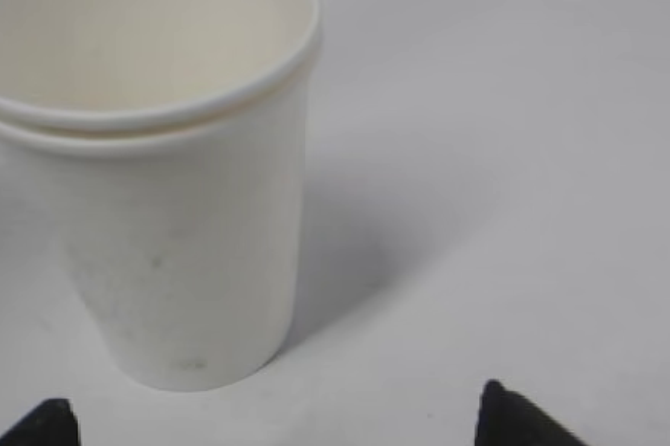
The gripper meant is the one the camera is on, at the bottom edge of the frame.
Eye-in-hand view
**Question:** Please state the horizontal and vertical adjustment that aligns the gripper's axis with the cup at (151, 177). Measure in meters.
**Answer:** 0.021 m left, 0.037 m up

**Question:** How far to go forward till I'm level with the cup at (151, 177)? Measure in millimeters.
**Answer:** 26 mm

